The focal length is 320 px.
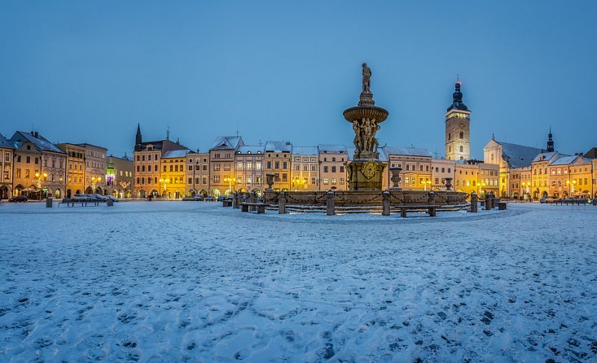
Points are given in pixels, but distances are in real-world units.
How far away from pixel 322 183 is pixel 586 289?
62.6m

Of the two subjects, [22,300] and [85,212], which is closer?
[22,300]

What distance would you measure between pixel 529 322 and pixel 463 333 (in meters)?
0.89

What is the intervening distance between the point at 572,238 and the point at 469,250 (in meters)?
4.63

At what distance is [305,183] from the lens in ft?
220

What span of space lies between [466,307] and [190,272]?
14.4 ft

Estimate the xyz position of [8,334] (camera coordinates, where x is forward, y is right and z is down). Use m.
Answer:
(3.25, -2.96, 1.57)

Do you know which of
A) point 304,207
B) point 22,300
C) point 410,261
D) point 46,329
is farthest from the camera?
point 304,207

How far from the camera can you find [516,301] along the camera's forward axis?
421cm

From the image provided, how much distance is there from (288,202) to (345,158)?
153 feet

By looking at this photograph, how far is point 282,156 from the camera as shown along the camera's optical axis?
67312mm

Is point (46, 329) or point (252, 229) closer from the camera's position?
point (46, 329)

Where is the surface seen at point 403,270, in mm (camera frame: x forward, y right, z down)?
(5742, 1891, 1605)

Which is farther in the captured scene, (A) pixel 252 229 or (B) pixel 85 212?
(B) pixel 85 212

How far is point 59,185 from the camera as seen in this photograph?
2463 inches

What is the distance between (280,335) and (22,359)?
2283 millimetres

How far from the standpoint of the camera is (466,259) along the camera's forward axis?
264 inches

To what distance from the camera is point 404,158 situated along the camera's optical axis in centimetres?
7000

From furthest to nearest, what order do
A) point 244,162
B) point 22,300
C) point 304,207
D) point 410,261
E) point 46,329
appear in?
point 244,162 → point 304,207 → point 410,261 → point 22,300 → point 46,329

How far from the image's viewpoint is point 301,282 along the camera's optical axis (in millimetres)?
5039

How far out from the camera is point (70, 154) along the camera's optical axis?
65.4m

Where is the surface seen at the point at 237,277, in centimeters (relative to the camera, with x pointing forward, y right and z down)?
(534, -102, 162)

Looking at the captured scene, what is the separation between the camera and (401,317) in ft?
12.2
